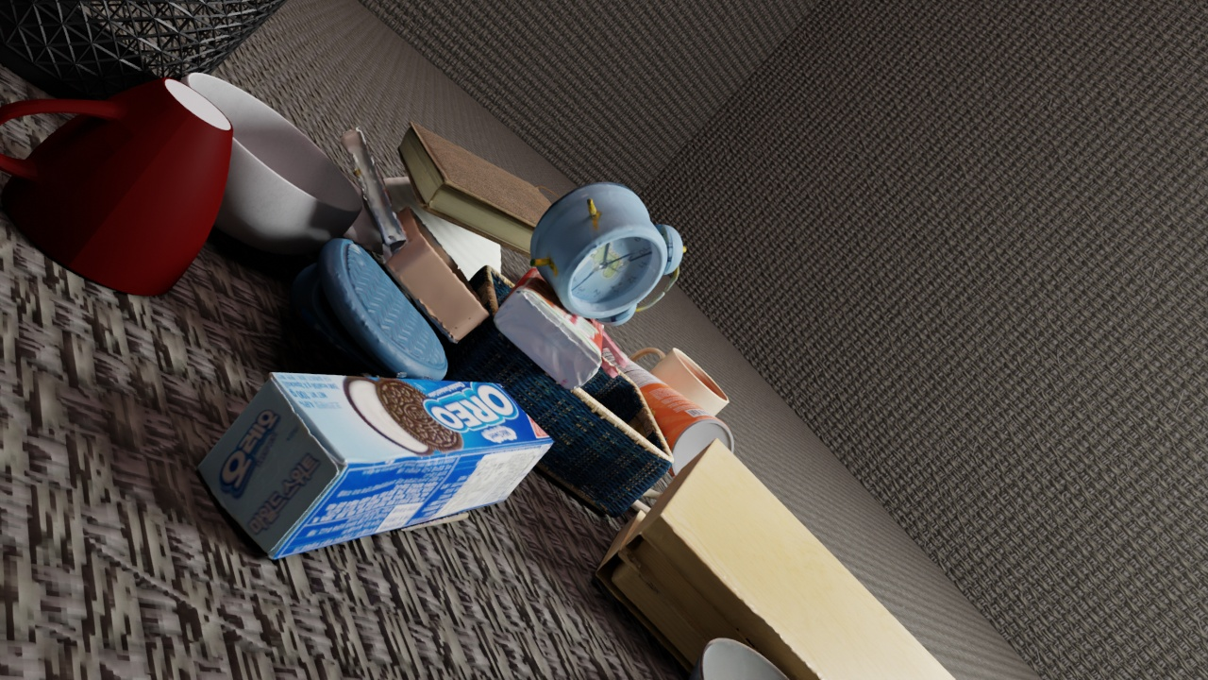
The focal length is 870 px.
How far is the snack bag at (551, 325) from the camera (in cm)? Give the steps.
Opposite edges: (510, 292), (596, 374)
Physical size ≈ 8.5 cm
Apparent size = sqrt((596 - 510)^2 + (374 - 292)^2) = 119 px
Depth = focal length * physical size / apparent size = 870 * 8.5 / 119 = 62.1 cm
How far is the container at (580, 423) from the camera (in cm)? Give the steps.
Opposite edges: (472, 288), (671, 455)
Physical size ≈ 20.9 cm
Apparent size = sqrt((671 - 472)^2 + (455 - 288)^2) = 260 px
Depth = focal length * physical size / apparent size = 870 * 20.9 / 260 = 69.9 cm
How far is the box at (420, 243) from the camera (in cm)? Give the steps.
Opposite edges: (343, 147), (487, 311)
Physical size ≈ 16.1 cm
Apparent size = sqrt((487 - 343)^2 + (311 - 147)^2) = 218 px
Depth = focal length * physical size / apparent size = 870 * 16.1 / 218 = 64.3 cm
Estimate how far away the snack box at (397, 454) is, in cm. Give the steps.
Opposite edges: (204, 485), (523, 409)
Physical size ≈ 17.0 cm
Apparent size = sqrt((523 - 204)^2 + (485 - 409)^2) = 328 px
Depth = focal length * physical size / apparent size = 870 * 17.0 / 328 = 45.1 cm
